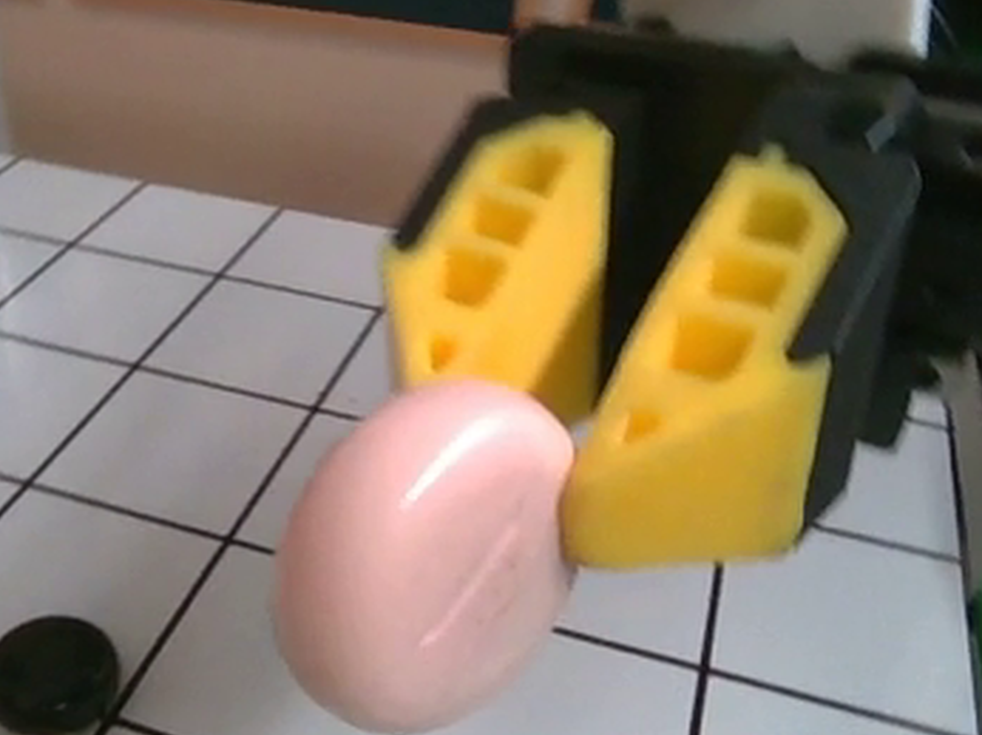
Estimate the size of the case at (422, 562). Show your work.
Real size: about 4.6 cm
Edge pixels: (422, 387), (422, 733)
Apparent size = 733 - 387 = 346 px
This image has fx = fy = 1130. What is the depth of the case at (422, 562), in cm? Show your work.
Distance = focal length * real size / apparent size = 1130 * 4.6 / 346 = 15.0 cm
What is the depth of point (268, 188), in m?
0.800
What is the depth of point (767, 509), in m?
0.157
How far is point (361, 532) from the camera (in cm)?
13.5
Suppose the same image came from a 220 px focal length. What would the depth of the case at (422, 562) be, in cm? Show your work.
Distance = focal length * real size / apparent size = 220 * 4.6 / 346 = 2.9 cm
